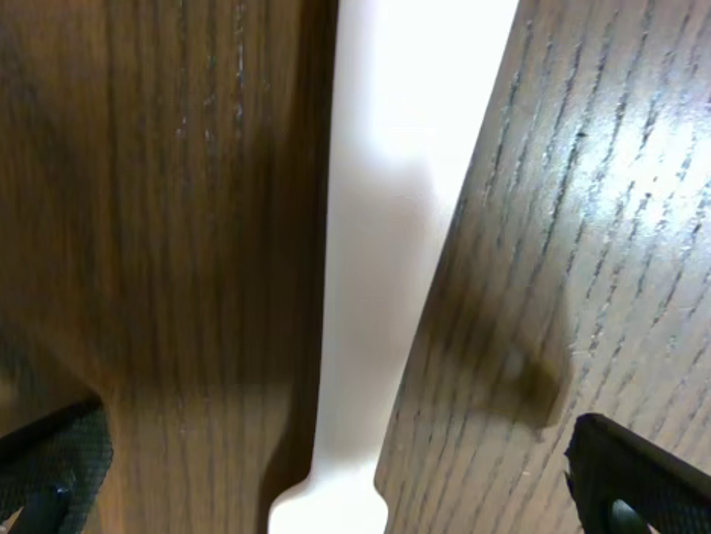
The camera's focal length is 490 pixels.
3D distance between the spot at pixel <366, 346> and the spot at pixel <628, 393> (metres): 0.057
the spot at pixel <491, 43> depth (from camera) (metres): 0.069
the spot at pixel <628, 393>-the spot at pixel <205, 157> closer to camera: spot at pixel <205, 157>
